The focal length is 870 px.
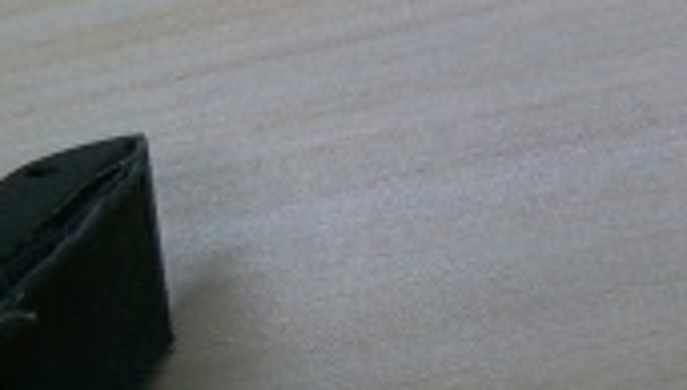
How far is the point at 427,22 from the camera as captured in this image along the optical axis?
113mm

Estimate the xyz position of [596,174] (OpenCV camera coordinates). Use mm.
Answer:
(30, -2, 101)

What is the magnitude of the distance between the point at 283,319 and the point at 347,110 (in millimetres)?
27

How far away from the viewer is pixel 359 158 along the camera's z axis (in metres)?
0.107

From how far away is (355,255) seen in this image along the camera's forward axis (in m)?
0.102

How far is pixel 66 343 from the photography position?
0.077m

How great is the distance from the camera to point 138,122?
0.114m

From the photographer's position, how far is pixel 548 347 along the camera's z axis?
0.094 metres

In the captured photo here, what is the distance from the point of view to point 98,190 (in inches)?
3.25

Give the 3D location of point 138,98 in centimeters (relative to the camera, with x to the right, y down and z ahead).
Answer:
(-2.5, -1.2, 11.5)

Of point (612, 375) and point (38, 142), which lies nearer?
point (612, 375)

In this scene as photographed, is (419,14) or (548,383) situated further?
(419,14)

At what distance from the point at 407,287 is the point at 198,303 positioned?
0.023 m

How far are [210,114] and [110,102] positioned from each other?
0.013m

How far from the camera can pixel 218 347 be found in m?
0.101

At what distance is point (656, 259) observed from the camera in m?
0.096

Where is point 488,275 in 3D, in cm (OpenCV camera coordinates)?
(1.7, 0.9, 9.9)

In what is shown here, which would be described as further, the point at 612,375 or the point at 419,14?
the point at 419,14

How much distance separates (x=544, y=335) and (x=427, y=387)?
1.4cm

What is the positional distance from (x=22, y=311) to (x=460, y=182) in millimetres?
50

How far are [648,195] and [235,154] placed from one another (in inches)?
1.97
